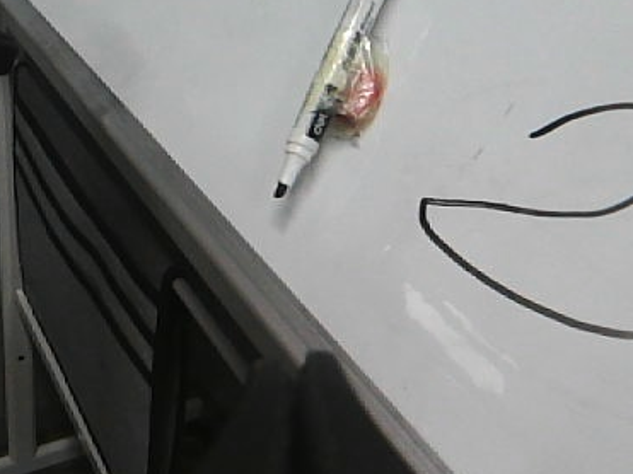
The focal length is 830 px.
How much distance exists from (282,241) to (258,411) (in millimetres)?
297

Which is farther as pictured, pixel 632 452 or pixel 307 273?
pixel 307 273

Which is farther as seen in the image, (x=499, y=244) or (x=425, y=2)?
(x=425, y=2)

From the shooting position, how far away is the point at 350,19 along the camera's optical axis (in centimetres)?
39.5

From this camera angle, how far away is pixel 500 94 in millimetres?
352

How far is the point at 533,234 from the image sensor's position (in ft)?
1.04

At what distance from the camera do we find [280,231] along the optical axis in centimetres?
39.6

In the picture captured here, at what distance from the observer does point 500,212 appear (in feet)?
1.08

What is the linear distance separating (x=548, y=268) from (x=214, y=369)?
260 mm

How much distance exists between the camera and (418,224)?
35.0 cm

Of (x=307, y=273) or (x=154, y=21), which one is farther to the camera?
(x=154, y=21)

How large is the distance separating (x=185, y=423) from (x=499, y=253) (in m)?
0.34

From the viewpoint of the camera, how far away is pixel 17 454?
127.8cm

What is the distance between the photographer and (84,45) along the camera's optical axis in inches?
23.25

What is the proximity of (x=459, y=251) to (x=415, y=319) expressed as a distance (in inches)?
1.27

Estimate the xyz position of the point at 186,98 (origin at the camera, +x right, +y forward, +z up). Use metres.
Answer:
(-0.077, 0.490, 0.083)

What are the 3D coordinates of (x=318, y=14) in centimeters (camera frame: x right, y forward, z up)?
(0.1, 44.8, 12.1)

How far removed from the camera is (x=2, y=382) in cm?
121.7

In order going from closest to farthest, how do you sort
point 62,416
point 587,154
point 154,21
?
point 587,154 → point 154,21 → point 62,416

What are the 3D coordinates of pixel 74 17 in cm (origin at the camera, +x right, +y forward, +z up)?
(-18.1, 61.5, 16.4)

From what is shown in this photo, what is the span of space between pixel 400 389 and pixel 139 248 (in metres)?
0.31

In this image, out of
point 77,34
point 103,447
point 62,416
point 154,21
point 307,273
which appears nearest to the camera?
point 307,273
